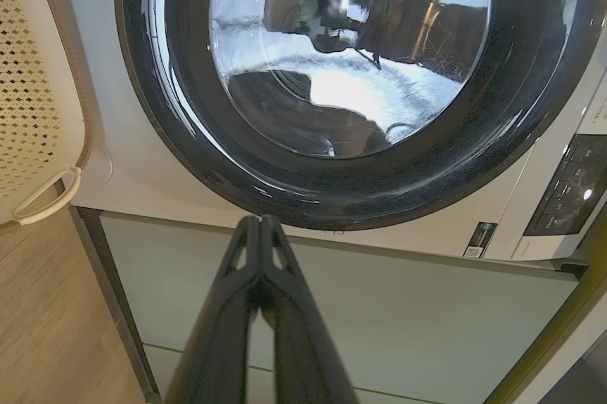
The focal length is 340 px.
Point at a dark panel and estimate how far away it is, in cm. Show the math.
Pixel: (574, 179)
Opposite edges: (547, 235), (606, 134)
Size in the image = √((606 - 547)² + (235 - 134)²) = 117 px
Real size ≈ 14.9 cm
Distance = focal length × real size / size in the image = 340 × 14.9 / 117 = 43.3 cm
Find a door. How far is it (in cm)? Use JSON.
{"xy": [177, 109], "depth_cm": 44.8}
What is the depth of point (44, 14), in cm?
41.2
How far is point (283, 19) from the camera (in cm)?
41.3
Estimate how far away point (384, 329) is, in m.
0.622
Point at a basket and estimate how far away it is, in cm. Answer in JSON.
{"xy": [44, 72], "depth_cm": 45.5}
